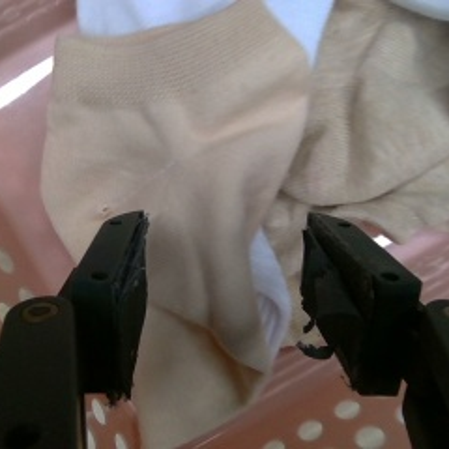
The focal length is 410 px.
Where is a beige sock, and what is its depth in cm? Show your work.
Location: (178, 101)
Endpoints: (141, 426), (188, 25)
Apparent size = sqrt((188 - 141)^2 + (426 - 25)^2) = 404 px
Physical size ≈ 11.5 cm
Distance from the camera = focal length * physical size / apparent size = 410 * 11.5 / 404 = 11.7 cm
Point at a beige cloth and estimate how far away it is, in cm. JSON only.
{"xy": [390, 171], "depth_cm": 13.3}
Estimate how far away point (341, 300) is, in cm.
8.1
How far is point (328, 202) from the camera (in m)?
0.138
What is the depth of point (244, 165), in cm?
10.6
